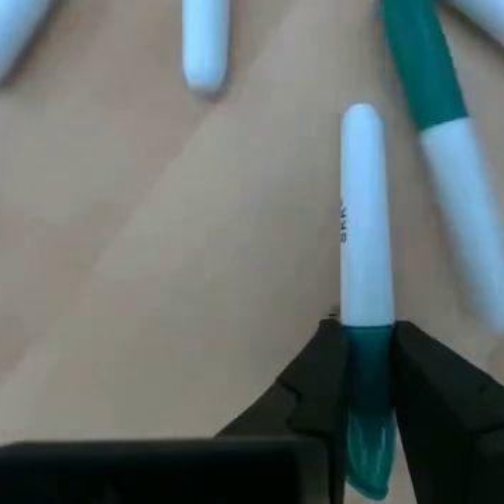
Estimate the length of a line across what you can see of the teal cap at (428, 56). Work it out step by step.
Physical span: about 1.1 cm
Opposite edges: (396, 67), (447, 50)
Span in pixels = sqrt((447 - 396)^2 + (67 - 50)^2) = 54 px
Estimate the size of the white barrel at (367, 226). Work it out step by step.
Physical span: about 4.8 cm
Opposite edges: (367, 105), (367, 325)
Span in pixels = 325 - 105 = 220 px
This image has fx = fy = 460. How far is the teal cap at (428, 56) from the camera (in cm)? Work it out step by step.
Depth = focal length * physical span / span in pixels = 460 * 1.1 / 54 = 9.4 cm
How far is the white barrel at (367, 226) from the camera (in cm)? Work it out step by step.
Depth = focal length * physical span / span in pixels = 460 * 4.8 / 220 = 10.0 cm
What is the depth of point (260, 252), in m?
0.109
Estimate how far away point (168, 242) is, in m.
0.111
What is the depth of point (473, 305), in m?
0.107
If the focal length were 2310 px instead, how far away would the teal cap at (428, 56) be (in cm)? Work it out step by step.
Depth = focal length * physical span / span in pixels = 2310 * 1.1 / 54 = 47.1 cm
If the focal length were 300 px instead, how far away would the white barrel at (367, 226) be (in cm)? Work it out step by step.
Depth = focal length * physical span / span in pixels = 300 * 4.8 / 220 = 6.5 cm
